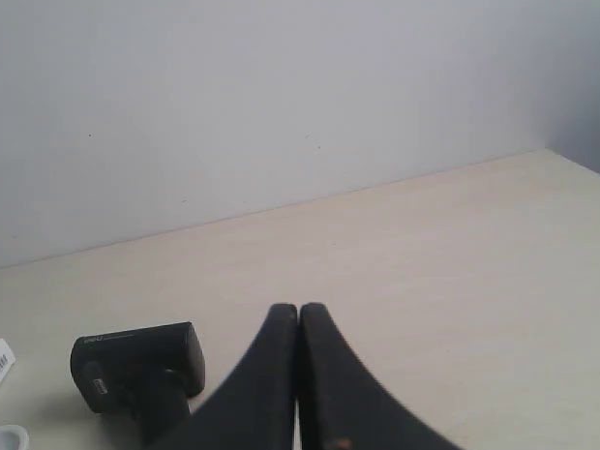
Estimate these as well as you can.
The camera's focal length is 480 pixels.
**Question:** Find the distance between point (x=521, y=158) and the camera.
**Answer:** Roughly 700 millimeters.

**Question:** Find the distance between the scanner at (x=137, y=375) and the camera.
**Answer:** Roughly 364 millimeters.

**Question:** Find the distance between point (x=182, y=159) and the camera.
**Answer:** Roughly 669 millimeters.

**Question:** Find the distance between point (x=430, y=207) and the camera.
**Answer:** Roughly 623 millimeters.

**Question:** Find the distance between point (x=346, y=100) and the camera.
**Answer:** Roughly 647 millimeters.

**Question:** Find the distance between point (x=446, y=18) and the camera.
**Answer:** Roughly 600 millimeters.

